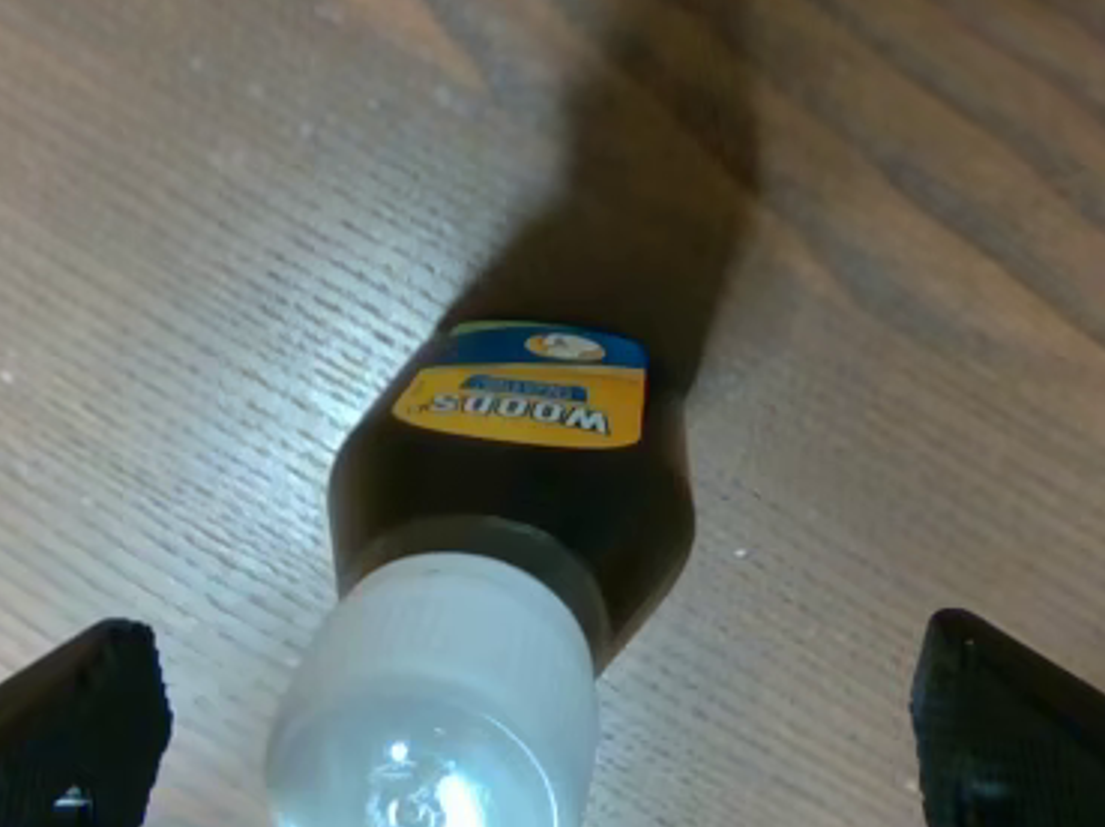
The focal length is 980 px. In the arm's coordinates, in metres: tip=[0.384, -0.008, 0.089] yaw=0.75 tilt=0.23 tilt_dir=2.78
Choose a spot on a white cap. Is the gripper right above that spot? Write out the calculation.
White cap: pixel (435, 729)
Going straight down, the gripper lands at: (504, 667)
Gap right in the picture ≈ -0.005 m
Gap up in the picture ≈ 0.002 m
Picture right, in the arm's axes = (cos(yaw), sin(yaw)) = (cos(0.75), sin(0.75)) = (0.732, 0.682)
Picture up, in the arm's axes = (-sin(yaw), cos(yaw)) = (-0.682, 0.732)
Move = gap right * picture right + gap up * picture up = -0.005 * (0.732, 0.682) + 0.002 * (-0.682, 0.732) = (-0.005, -0.002) m
Goal = tip + move = (0.384, -0.008) + (-0.005, -0.002) = (0.379, -0.010) m
Distance to move = sqrt((-0.005)^2 + (-0.002)^2) = 0.005 m
Lined up (within 0.02 m)? 0.005 < 0.02, so yes
